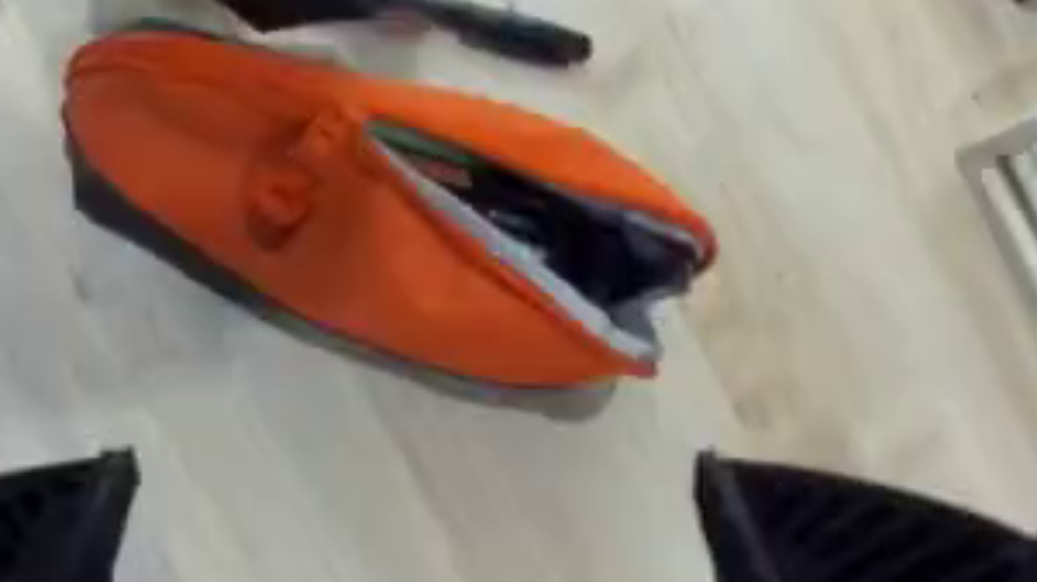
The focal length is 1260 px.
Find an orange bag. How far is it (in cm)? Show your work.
Location: (394, 211)
Opposite edges: (67, 123), (670, 295)
Size in the image = √((670 - 67)² + (295 - 123)²) = 627 px
Actual size ≈ 21.7 cm
Depth = focal length · actual size / size in the image = 1260 · 21.7 / 627 = 43.6 cm
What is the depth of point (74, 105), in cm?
41.9
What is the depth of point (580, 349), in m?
0.441
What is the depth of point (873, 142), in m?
0.567
